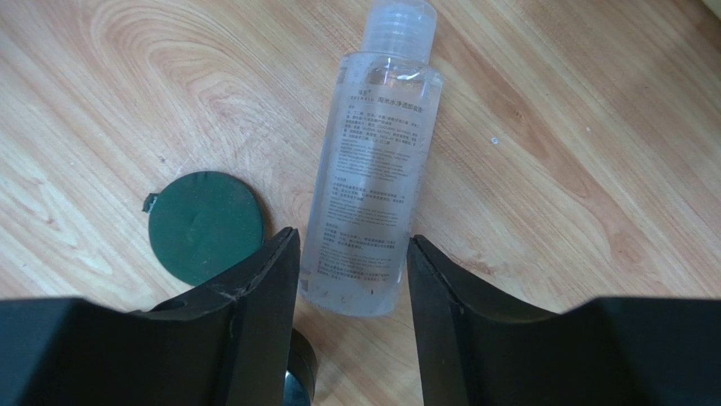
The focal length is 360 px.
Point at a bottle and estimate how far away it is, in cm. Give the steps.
Location: (384, 107)
Endpoints: (324, 144), (424, 165)
Size in the image = √((424 - 324)² + (165 - 144)²) = 102 px
Actual size ≈ 3.7 cm
Distance from the camera = focal length · actual size / size in the image = 360 · 3.7 / 102 = 13.1 cm
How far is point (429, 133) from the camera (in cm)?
13.5
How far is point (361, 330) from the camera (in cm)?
17.2
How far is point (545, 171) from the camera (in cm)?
16.8
